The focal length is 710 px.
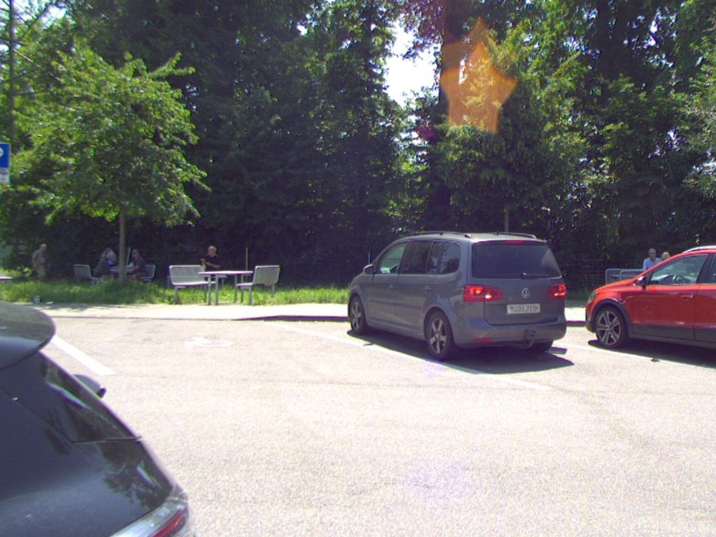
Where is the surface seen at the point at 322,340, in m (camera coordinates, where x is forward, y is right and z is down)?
(10.71, -0.50, 1.03)

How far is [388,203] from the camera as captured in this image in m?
29.5

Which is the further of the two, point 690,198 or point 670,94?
point 670,94

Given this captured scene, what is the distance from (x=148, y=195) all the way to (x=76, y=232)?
44.2 feet

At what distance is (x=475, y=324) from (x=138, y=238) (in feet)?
82.4

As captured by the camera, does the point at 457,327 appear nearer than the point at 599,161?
Yes

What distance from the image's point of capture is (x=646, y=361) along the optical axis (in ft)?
28.4

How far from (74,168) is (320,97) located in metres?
12.4

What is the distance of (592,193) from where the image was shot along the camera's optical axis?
24753 mm

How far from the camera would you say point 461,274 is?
881 cm

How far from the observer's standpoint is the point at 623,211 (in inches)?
966

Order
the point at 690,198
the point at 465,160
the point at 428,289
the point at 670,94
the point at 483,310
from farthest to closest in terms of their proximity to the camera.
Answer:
the point at 670,94, the point at 690,198, the point at 465,160, the point at 428,289, the point at 483,310

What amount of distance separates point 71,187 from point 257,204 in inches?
406

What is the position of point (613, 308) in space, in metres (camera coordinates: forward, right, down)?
(10.02, 3.71, 0.56)

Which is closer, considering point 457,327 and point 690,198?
point 457,327

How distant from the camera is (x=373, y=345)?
10.2 meters

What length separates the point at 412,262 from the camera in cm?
1011

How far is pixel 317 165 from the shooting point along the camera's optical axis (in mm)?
26959

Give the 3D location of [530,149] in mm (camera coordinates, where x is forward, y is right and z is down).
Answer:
(17141, 4273, -2822)

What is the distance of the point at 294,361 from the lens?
8917mm

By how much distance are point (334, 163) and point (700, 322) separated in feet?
67.6

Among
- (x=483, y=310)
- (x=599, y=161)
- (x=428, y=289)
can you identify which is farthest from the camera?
(x=599, y=161)

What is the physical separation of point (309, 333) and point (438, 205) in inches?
641
